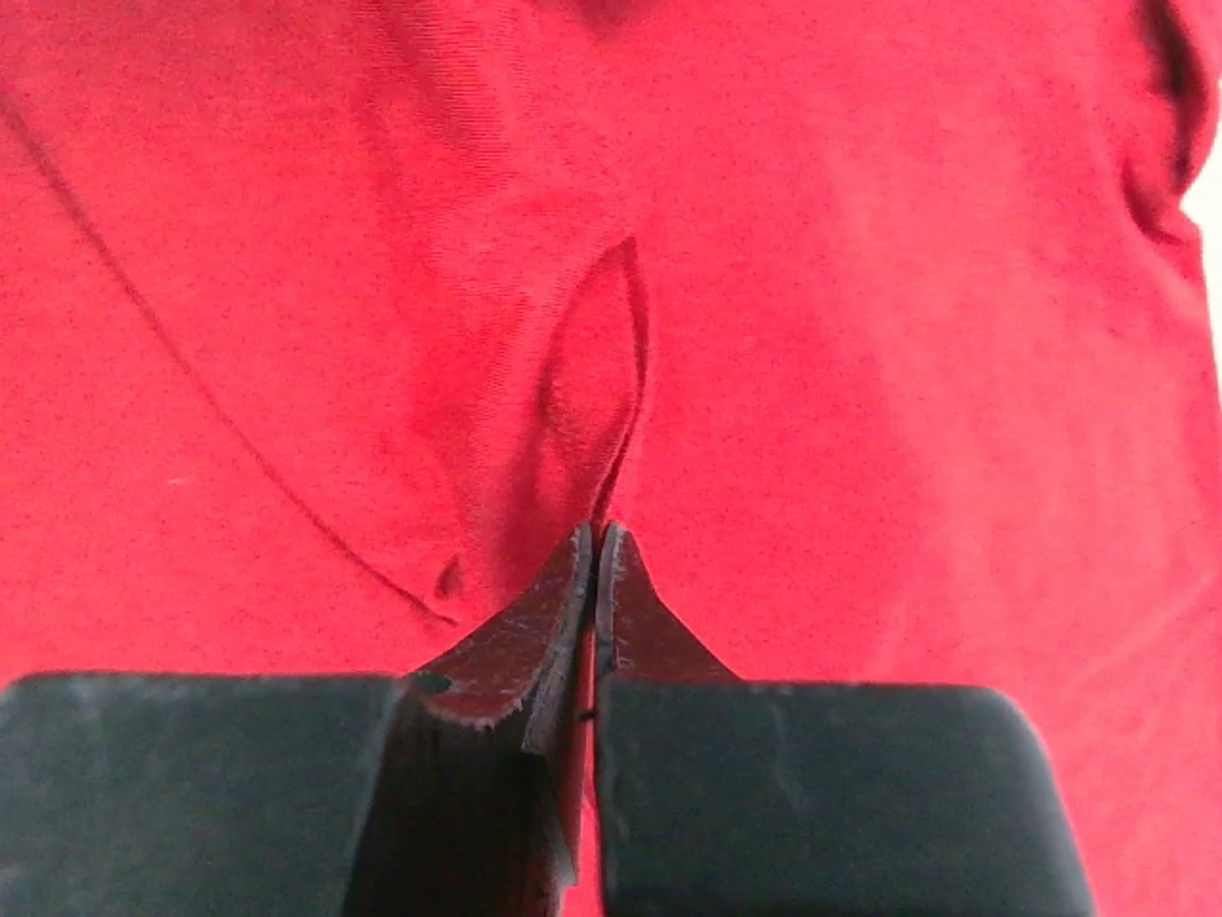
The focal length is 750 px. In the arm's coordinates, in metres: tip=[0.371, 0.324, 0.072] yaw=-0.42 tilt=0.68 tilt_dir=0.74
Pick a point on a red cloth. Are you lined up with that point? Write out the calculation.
Red cloth: at (388, 291)
Spot straight below the gripper: (544, 474)
Error right in the image ~ -0.036 m
Error up in the image ~ 0.048 m
Image right, in the arm's axes = (cos(yaw), sin(yaw)) = (cos(-0.42), sin(-0.42)) = (0.913, -0.408)
Image up, in the arm's axes = (-sin(yaw), cos(yaw)) = (0.408, 0.913)
Move = error right * image right + error up * image up = -0.036 * (0.913, -0.408) + 0.048 * (0.408, 0.913) = (-0.013, 0.059) m
Goal = tip + move = (0.371, 0.324) + (-0.013, 0.059) = (0.358, 0.383) m
Length of the move = sqrt((-0.013)**2 + 0.059**2) = 0.060 m
Lined up (within 0.02 m)? 0.060 >= 0.02, so no
